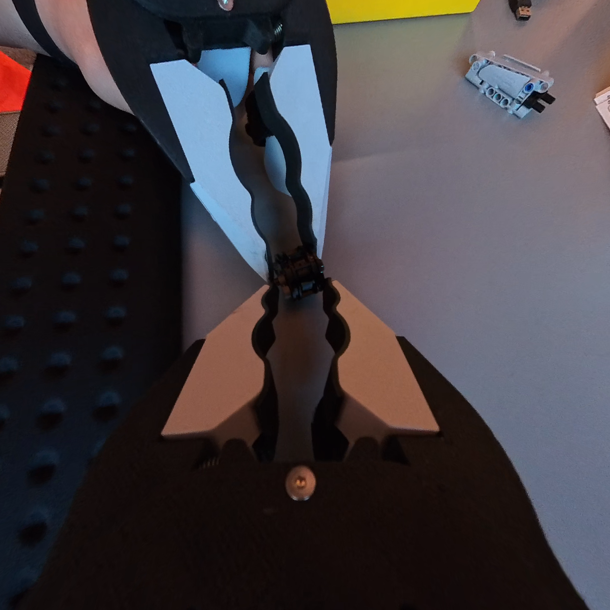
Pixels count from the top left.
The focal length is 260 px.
In camera coordinates, the yellow box at pixel (396, 10) has a depth of 24.9 cm.
The depth of the spot at pixel (555, 321) is 17.1 cm.
Comparing how far the plug at pixel (519, 8) and the grey brick-built motor block at pixel (508, 85) are from the camera, the nearer is the grey brick-built motor block.
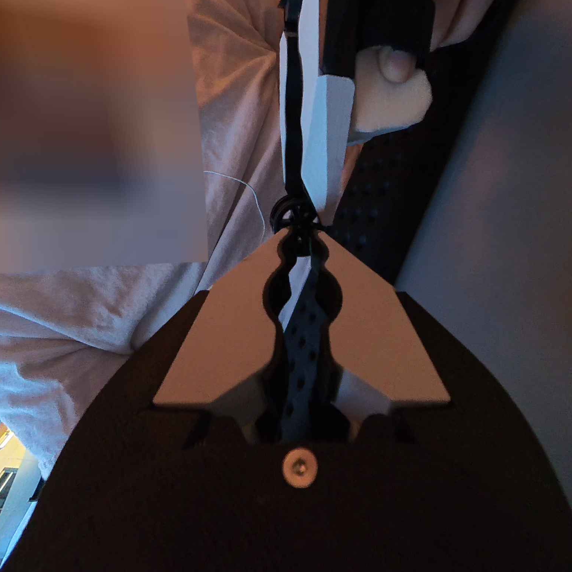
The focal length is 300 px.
In camera coordinates, the spot at pixel (498, 223) has a depth of 14.1 cm.
The depth of the spot at pixel (270, 441) is 24.0 cm.
Comparing how far the spot at pixel (22, 325) and the spot at pixel (347, 51) are from the camera, the nearer is the spot at pixel (347, 51).
